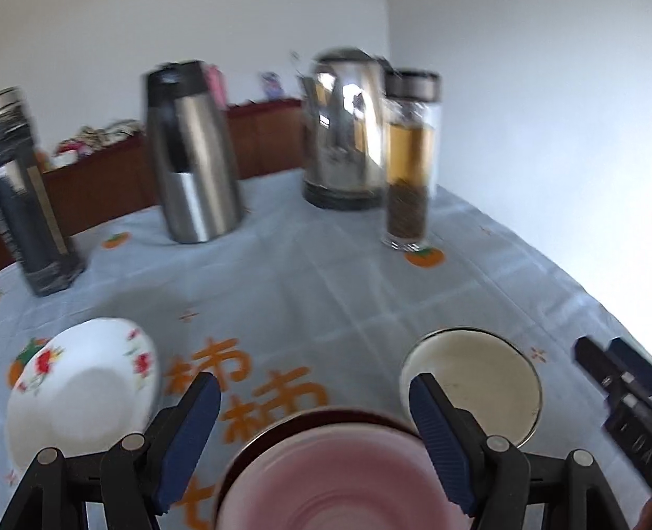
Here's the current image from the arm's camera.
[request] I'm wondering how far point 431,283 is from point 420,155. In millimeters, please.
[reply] 142 mm.
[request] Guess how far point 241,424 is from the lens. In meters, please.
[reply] 0.219 m.
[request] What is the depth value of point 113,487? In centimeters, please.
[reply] 4.8 cm.
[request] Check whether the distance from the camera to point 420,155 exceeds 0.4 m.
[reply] No.
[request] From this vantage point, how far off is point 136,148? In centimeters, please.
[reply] 169.1 cm.
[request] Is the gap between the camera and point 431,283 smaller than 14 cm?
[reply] No.
